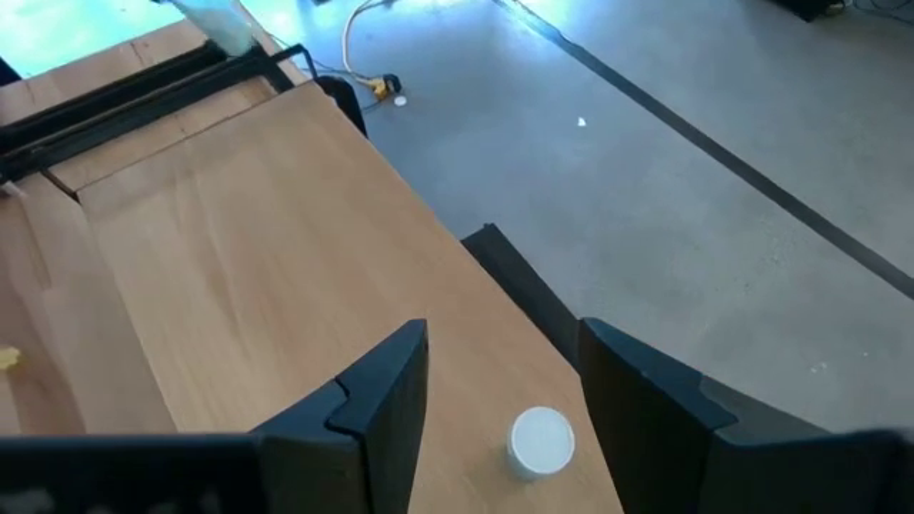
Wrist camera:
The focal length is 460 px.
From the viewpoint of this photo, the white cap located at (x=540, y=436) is 19.1 centimetres away.
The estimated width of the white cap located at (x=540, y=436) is 2.7 centimetres.
